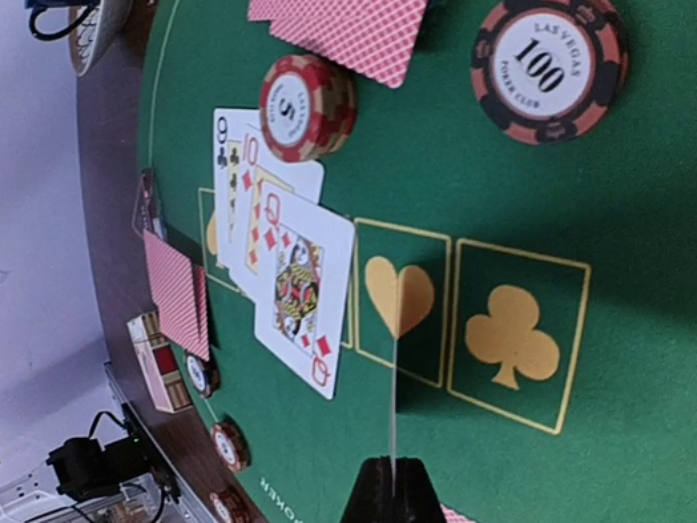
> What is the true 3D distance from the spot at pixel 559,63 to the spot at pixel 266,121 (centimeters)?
11.2 centimeters
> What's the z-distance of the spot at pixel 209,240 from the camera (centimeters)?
26.4 centimeters
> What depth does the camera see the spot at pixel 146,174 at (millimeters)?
315 millimeters
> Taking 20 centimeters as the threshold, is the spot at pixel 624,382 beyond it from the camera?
no
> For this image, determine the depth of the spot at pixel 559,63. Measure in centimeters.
9.0 centimeters
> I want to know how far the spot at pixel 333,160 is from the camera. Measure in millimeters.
168 millimeters
